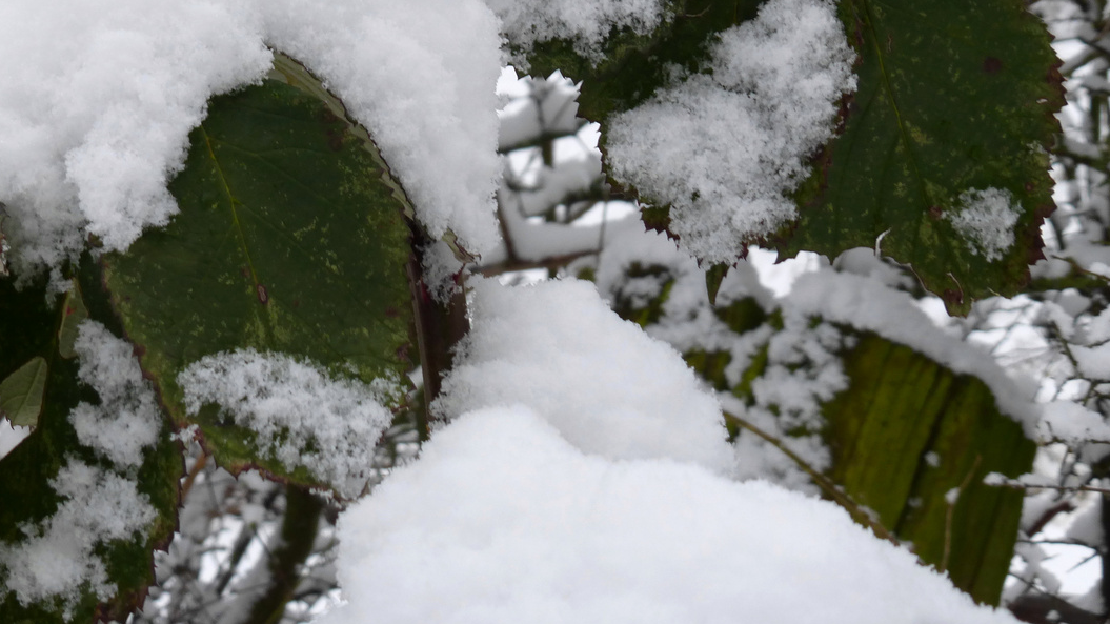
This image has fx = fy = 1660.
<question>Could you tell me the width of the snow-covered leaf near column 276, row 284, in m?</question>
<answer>Approximately 0.05 m.</answer>
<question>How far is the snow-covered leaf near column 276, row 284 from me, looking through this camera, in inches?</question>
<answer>Approximately 8 in.</answer>
